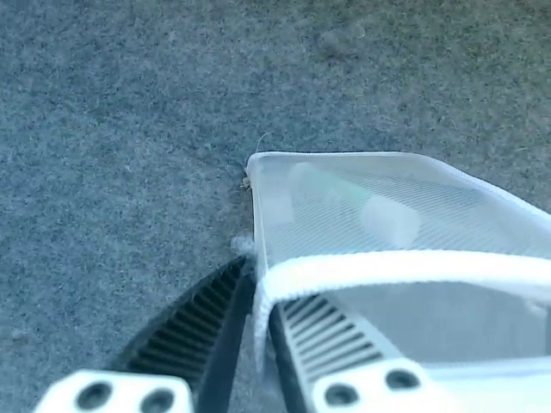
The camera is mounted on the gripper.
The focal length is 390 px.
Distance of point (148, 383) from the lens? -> Maybe 0.076 meters.
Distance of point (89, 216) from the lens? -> Maybe 0.282 meters.
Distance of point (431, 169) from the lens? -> Maybe 0.286 meters.
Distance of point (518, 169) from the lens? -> Maybe 0.295 meters.
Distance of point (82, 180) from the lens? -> Maybe 0.286 meters.
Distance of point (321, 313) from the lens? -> Maybe 0.106 meters.
